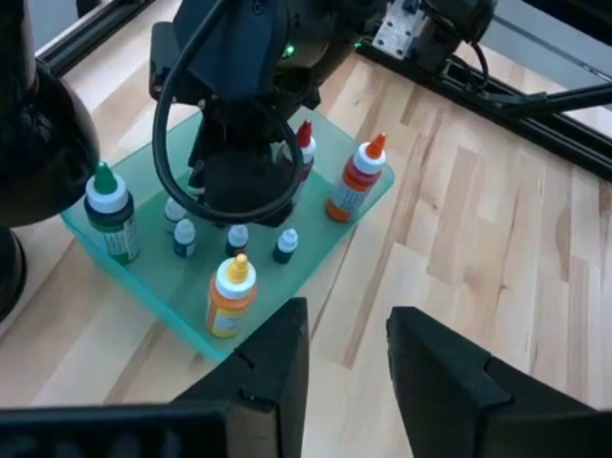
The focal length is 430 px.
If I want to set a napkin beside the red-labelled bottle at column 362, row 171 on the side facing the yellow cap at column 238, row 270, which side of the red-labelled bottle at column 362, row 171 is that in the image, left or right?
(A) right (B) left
(B)

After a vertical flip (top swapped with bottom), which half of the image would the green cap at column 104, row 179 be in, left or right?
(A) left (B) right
(A)

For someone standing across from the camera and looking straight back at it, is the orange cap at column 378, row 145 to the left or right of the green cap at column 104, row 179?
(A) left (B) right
(A)

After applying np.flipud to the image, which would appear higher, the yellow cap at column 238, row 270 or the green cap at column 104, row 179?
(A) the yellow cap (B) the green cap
(A)

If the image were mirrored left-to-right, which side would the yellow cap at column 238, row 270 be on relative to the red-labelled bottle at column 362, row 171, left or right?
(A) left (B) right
(B)

